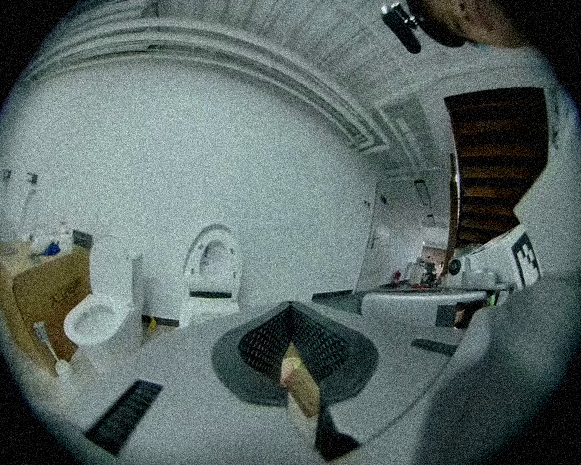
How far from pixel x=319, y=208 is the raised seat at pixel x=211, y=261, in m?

around 1.22 metres

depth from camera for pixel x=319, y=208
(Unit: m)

around 1.55 metres

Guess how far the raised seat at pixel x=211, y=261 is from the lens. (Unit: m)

around 0.94 metres

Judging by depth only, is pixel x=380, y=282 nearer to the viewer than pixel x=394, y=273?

yes

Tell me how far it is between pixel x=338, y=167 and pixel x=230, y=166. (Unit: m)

around 1.36 metres

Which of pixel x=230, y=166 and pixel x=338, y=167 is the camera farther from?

pixel x=338, y=167

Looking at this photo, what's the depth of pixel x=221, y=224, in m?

around 1.00 metres

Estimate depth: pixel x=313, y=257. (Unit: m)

around 1.56 metres

